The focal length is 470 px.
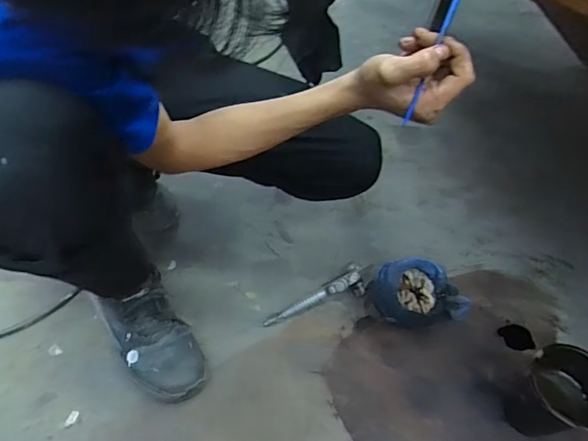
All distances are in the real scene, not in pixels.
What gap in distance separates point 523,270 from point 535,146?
11.39 inches

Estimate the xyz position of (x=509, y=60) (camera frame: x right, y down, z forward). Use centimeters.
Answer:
(69.6, -52.2, 160.6)

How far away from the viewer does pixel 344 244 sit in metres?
0.927

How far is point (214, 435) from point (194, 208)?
0.417m

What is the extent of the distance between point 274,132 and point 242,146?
0.142 ft

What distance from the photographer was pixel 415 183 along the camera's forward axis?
1.073 metres

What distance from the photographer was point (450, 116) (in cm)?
132.4

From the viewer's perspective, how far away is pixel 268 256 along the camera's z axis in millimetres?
892

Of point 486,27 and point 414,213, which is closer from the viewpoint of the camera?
point 414,213

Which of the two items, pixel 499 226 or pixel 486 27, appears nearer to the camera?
pixel 499 226

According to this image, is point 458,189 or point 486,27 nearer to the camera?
point 458,189

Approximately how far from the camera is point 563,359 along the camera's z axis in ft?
2.402

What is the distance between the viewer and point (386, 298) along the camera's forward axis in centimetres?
72.3

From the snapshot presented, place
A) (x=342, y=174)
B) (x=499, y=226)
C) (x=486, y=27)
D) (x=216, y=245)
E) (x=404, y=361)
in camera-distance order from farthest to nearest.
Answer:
(x=486, y=27), (x=499, y=226), (x=216, y=245), (x=404, y=361), (x=342, y=174)

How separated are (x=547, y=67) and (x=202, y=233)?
1.232m

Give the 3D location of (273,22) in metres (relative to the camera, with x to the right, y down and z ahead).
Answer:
(-0.035, -0.328, 0.785)

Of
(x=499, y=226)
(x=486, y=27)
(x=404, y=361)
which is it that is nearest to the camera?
(x=404, y=361)

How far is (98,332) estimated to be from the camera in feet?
2.455

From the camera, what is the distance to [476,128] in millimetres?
1249

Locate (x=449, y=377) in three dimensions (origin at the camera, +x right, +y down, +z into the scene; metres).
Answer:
(0.246, 0.251, 0.784)

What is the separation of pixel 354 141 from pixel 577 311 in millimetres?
632

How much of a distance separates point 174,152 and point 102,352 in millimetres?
371

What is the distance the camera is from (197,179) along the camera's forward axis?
3.357ft
